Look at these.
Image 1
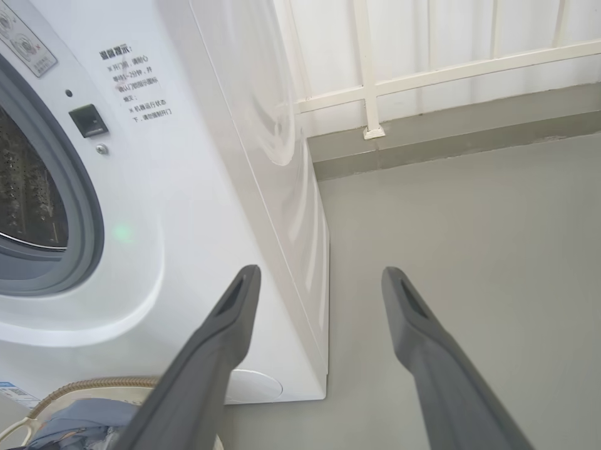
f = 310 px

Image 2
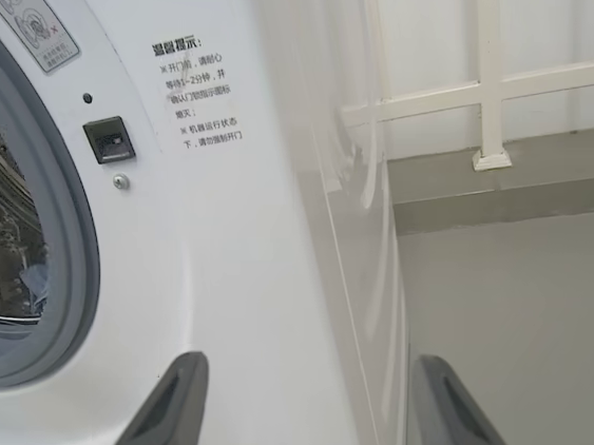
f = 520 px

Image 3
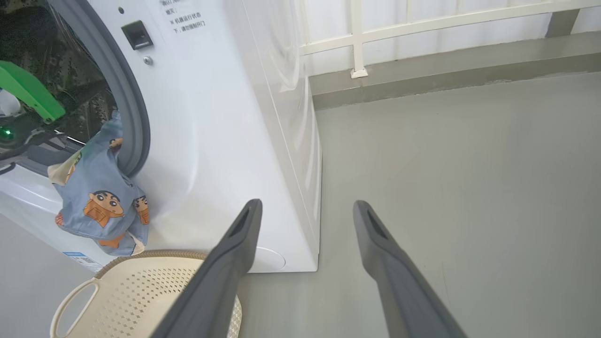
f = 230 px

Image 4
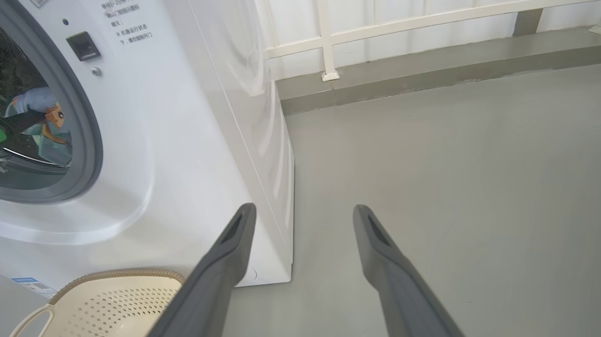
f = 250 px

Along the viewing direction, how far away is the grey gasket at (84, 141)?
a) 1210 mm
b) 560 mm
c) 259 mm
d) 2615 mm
c) 259 mm
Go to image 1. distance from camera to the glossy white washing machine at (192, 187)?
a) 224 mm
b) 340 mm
a) 224 mm
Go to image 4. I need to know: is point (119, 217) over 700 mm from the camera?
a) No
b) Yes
a) No
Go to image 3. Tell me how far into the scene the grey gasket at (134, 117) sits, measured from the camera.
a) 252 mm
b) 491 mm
a) 252 mm
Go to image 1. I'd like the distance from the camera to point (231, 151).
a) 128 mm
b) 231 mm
b) 231 mm
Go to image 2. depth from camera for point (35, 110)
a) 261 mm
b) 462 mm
a) 261 mm
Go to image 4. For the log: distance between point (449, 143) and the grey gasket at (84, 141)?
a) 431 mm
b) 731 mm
b) 731 mm
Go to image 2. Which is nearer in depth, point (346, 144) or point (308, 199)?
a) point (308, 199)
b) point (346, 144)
a) point (308, 199)
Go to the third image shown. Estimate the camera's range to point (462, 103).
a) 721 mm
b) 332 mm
a) 721 mm
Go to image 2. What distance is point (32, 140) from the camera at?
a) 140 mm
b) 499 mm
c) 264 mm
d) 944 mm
c) 264 mm
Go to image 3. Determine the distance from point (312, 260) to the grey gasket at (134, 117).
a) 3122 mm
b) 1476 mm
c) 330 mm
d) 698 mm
c) 330 mm
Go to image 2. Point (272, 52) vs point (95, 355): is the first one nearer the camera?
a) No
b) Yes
b) Yes
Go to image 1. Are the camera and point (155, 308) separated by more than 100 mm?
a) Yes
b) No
a) Yes
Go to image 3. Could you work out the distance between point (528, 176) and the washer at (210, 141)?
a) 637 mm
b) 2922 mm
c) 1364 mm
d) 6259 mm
a) 637 mm
